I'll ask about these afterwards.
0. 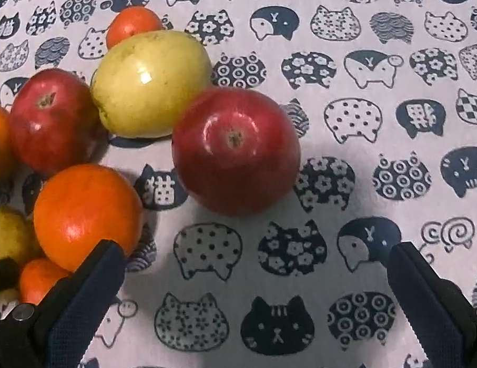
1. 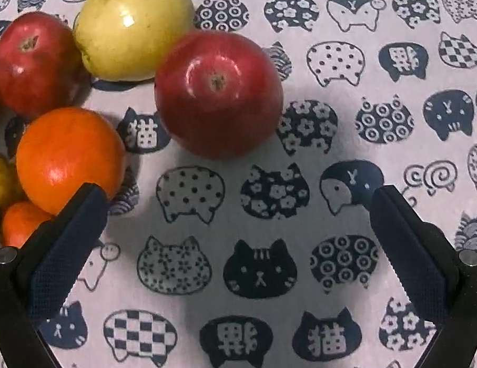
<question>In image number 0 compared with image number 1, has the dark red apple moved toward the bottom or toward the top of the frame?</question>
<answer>toward the bottom</answer>
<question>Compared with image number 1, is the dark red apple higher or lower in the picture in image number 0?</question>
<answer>lower</answer>
